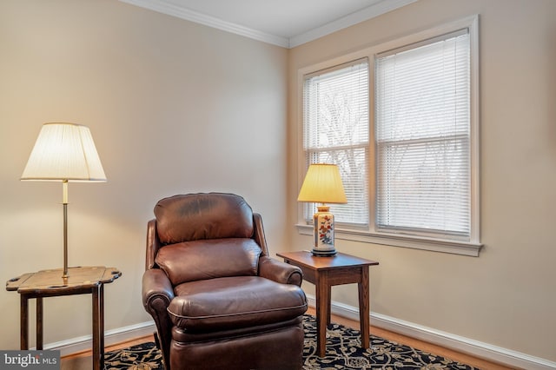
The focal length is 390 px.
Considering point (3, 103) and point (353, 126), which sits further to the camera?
point (353, 126)

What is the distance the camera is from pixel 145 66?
299 centimetres

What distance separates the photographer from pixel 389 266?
3062mm

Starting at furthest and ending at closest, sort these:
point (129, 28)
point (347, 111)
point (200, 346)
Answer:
point (347, 111), point (129, 28), point (200, 346)

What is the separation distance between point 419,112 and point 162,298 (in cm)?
219

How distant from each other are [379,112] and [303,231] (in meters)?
1.34

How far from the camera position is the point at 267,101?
376 centimetres

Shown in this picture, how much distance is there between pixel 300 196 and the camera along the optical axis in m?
2.93

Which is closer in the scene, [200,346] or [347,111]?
[200,346]

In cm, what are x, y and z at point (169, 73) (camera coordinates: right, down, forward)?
(-87, -89, 311)

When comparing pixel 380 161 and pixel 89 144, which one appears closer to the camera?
pixel 89 144

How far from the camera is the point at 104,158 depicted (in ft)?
9.18

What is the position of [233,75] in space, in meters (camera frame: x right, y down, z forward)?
(-0.40, -0.99, 3.50)

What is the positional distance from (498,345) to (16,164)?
10.7 ft

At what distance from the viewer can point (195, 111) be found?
3262mm

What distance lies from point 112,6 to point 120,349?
2.46 metres

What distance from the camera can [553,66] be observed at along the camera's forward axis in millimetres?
2230

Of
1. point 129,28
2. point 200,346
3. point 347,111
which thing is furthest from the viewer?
point 347,111

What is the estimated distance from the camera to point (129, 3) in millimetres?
2898

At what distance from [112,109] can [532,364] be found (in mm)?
3202

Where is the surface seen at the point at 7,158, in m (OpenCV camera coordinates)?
(-1.70, -0.17, 2.44)

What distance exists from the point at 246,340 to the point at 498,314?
163 cm

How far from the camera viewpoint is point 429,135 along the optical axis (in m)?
2.83
